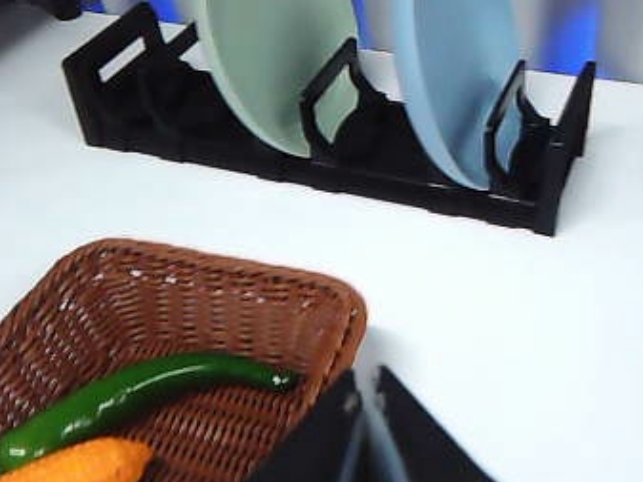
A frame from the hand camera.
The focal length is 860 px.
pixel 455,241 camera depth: 62cm.
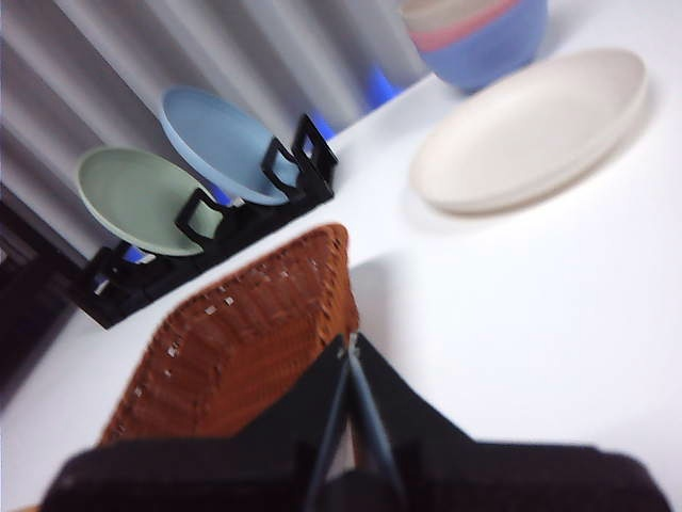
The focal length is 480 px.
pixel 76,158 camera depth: 83cm.
